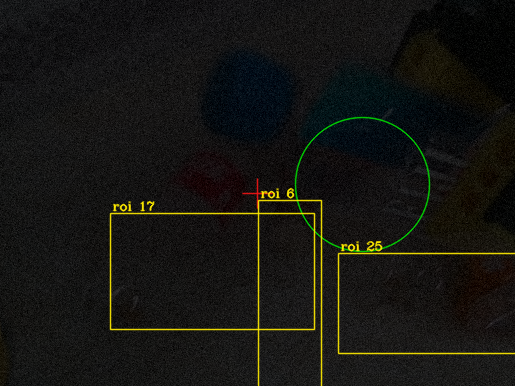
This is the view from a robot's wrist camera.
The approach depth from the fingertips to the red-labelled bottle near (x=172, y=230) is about twenty-eight centimetres.
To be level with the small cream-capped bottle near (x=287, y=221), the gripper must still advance thirty-one centimetres.
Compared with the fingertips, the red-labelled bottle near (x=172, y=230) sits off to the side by eight centimetres left.
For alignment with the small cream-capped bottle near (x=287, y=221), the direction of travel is right.
